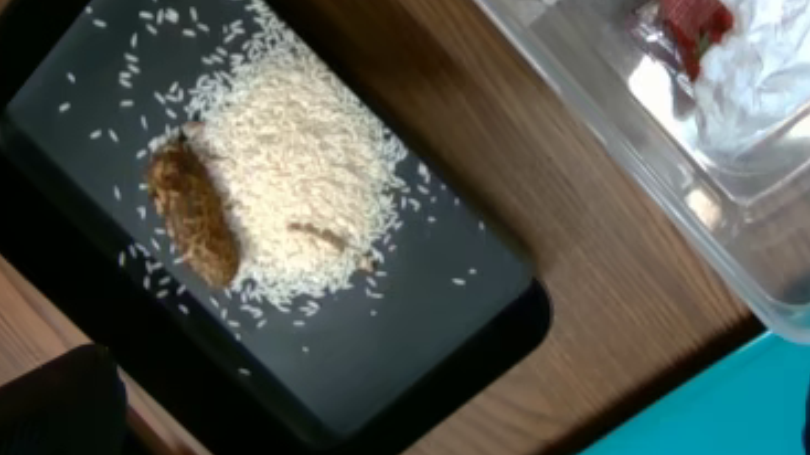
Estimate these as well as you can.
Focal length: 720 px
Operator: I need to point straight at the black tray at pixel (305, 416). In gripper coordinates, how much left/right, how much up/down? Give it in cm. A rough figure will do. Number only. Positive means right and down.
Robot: (-9, 23)
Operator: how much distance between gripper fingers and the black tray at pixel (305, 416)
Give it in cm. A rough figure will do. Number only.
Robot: 33
